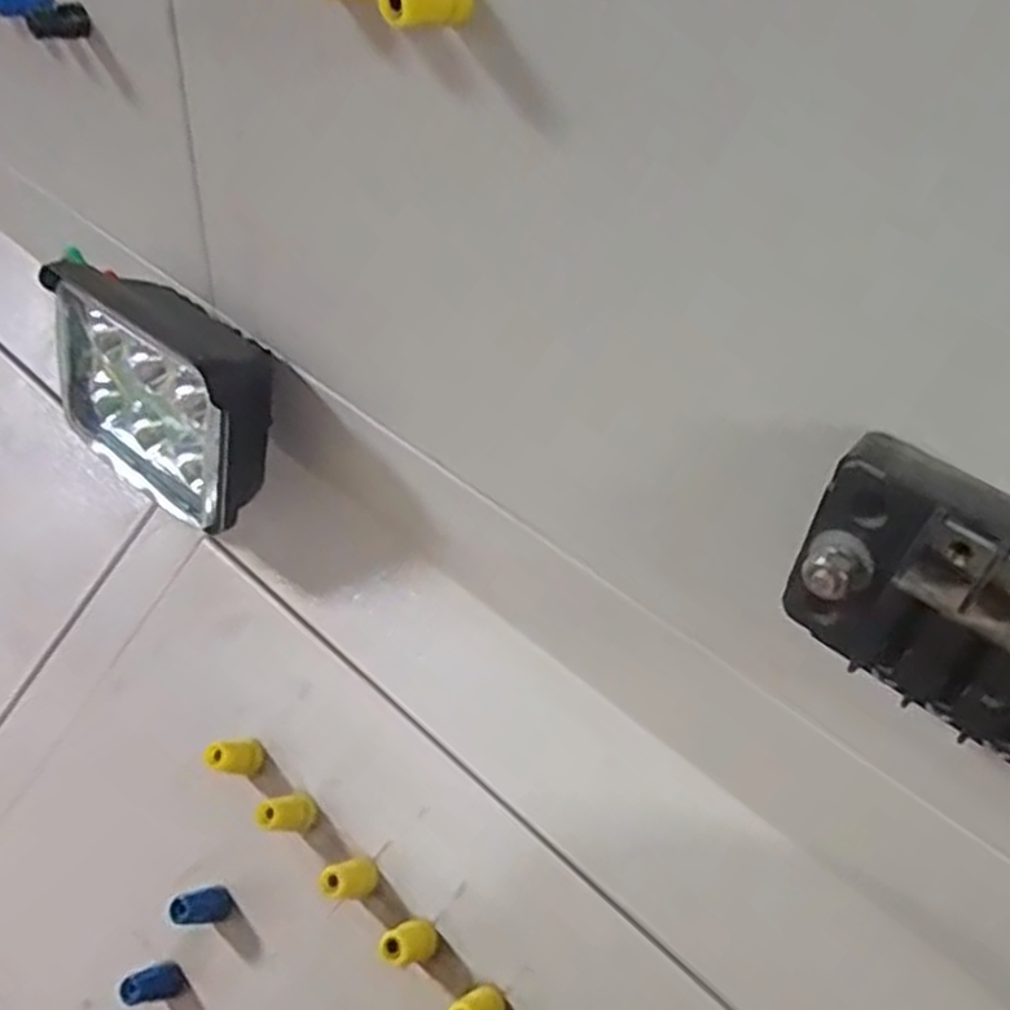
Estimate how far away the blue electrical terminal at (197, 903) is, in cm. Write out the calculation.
Edge pixels: (167, 913), (235, 901)
True size ≈ 2.5 cm
Apparent size = √((235 − 167)² + (913 − 901)²) = 69 px
Focal length ≈ 910 px
Depth = focal length × true size / apparent size = 910 × 2.5 / 69 = 33.0 cm
